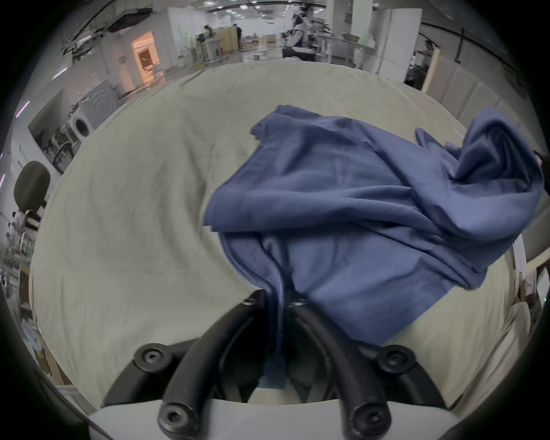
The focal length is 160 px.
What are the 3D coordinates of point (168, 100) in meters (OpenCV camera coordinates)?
(-0.300, -0.335, 0.308)

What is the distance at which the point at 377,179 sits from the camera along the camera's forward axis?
14.4 centimetres

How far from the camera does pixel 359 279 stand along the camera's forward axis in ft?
0.351

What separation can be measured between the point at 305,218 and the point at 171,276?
118mm

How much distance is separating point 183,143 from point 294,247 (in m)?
0.203

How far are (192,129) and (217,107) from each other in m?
0.078

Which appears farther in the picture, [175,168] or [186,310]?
[175,168]

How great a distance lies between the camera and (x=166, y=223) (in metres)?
0.133

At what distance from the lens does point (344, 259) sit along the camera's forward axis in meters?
0.116

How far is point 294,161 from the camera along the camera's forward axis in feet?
0.501

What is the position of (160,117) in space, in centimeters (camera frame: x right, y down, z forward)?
(-25.3, -22.8, 25.3)

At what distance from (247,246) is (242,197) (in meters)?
0.037

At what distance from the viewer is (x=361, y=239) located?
12.3 cm

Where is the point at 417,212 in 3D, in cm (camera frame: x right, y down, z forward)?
(13.1, -0.7, 11.3)

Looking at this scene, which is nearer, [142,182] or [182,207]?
[182,207]

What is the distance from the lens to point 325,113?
221 mm

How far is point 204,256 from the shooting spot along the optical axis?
121mm

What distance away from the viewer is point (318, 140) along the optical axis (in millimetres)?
162

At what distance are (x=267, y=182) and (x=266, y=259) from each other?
6.9 centimetres

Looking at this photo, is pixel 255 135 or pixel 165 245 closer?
pixel 165 245

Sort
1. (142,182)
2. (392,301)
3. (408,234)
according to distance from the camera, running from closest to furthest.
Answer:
1. (392,301)
2. (408,234)
3. (142,182)

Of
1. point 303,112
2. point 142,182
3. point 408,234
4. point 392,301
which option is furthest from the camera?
point 303,112

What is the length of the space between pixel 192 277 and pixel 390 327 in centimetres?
16.2
